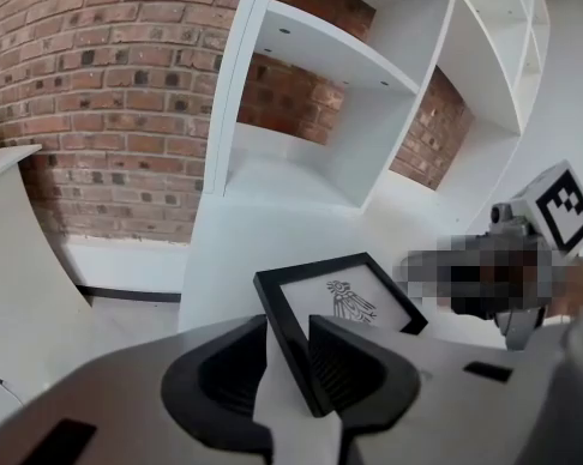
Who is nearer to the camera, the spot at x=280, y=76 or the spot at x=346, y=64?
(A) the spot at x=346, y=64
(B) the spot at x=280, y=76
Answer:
(A)
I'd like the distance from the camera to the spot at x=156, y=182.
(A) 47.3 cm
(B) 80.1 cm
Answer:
(A)
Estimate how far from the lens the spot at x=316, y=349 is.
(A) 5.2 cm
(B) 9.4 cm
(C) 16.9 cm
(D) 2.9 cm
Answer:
(B)
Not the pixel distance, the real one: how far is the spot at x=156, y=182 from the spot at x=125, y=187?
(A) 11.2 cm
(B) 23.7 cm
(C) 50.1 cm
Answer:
(A)
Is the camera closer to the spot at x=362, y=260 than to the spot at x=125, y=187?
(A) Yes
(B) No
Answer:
(A)
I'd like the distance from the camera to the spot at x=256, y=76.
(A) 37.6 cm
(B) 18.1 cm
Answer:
(A)
